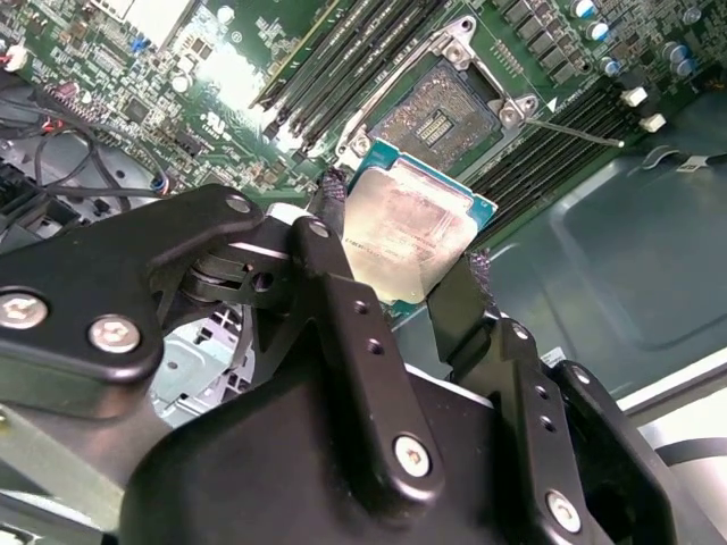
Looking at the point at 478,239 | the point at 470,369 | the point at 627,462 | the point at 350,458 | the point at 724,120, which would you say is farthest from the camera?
the point at 478,239

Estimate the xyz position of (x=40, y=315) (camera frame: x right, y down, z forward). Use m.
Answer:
(-0.041, 0.006, 0.057)

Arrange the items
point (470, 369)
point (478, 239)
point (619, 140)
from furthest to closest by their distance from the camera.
point (478, 239) > point (619, 140) > point (470, 369)

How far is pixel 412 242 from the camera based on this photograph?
14.5cm

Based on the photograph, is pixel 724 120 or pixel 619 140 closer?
pixel 724 120

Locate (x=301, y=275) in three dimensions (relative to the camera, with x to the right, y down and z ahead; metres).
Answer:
(-0.013, 0.001, 0.099)

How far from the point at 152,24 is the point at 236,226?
0.19 meters

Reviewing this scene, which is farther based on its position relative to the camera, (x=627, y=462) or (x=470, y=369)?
(x=470, y=369)

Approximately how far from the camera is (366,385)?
0.07 m

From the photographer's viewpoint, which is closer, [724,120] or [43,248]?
[43,248]

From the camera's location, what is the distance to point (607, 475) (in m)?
0.09

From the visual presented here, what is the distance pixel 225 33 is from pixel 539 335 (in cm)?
22.8

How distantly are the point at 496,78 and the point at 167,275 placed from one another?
221 mm

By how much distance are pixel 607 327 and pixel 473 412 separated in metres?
0.15

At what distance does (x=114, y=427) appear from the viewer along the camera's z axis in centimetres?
6.0

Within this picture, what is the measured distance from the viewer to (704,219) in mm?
203

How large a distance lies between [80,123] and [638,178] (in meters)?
0.32

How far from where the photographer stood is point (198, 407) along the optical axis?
0.29 m

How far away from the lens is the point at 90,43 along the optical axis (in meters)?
0.24

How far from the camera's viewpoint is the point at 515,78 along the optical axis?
24.3cm

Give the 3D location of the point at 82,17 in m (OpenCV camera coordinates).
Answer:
(-0.146, -0.132, 0.233)

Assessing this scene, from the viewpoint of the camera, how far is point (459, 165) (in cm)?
27.2

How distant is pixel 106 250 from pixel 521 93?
23.7 centimetres
